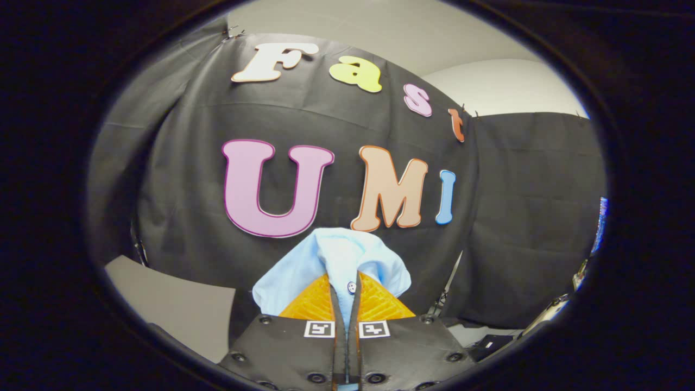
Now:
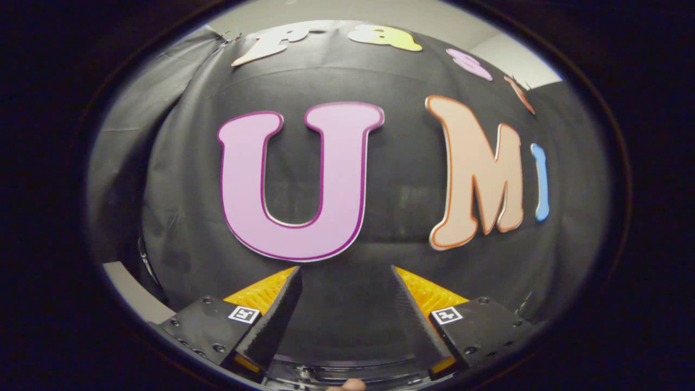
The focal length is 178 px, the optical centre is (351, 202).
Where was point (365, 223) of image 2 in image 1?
[316, 217]
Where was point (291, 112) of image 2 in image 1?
[279, 145]
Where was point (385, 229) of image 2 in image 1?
[327, 220]
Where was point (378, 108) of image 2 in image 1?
[331, 153]
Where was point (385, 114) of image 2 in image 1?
[335, 156]
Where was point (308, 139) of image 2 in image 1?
[289, 165]
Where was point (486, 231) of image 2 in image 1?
[388, 225]
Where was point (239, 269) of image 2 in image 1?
[232, 246]
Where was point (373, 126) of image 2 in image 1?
[327, 163]
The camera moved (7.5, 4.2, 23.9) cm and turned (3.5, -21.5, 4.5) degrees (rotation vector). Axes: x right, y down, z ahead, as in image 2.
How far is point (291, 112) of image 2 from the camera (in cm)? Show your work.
In image 1: (279, 145)
Lens distortion: too large to triangulate
Estimated depth ≈ 27.5 cm
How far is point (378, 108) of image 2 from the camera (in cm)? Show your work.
In image 1: (331, 153)
Lens distortion: too large to triangulate
Estimated depth ≈ 27.2 cm
